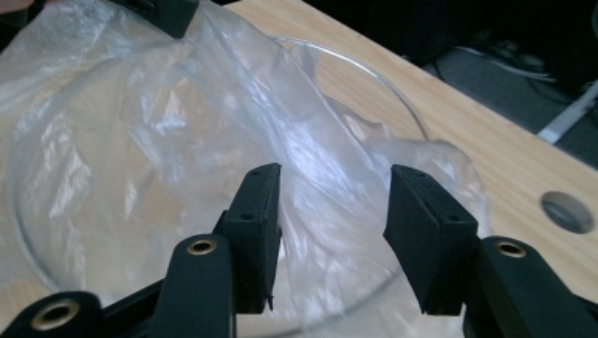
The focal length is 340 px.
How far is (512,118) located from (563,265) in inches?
54.90

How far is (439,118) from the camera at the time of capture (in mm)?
404

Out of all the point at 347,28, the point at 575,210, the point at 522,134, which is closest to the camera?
the point at 575,210

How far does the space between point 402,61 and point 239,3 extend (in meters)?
0.29

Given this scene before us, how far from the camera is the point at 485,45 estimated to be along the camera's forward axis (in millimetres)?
1846

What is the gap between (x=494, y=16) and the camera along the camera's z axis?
1888 millimetres

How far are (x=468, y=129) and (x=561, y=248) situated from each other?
0.16 m

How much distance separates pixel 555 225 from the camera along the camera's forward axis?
1.023ft

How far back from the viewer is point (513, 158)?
0.37 metres

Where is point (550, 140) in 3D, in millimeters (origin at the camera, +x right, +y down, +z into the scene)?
(1010, -115, 1318)

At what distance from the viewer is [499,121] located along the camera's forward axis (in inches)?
16.02

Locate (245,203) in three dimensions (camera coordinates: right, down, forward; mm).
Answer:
(-12, 8, 75)

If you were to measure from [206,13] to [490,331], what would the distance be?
17.7 cm

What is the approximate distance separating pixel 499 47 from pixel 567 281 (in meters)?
1.97

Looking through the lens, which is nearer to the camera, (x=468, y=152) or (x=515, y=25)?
(x=468, y=152)

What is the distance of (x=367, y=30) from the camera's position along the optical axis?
151.9 cm

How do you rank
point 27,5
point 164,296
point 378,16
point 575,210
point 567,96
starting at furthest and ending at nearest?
point 567,96
point 378,16
point 575,210
point 27,5
point 164,296

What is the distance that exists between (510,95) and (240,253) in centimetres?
184.1

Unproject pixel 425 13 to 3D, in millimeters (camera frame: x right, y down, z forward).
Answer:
(531, -654, 1395)

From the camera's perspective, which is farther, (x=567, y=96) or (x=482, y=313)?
(x=567, y=96)

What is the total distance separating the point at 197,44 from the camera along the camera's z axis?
0.583 feet

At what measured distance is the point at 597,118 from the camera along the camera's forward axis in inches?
58.32
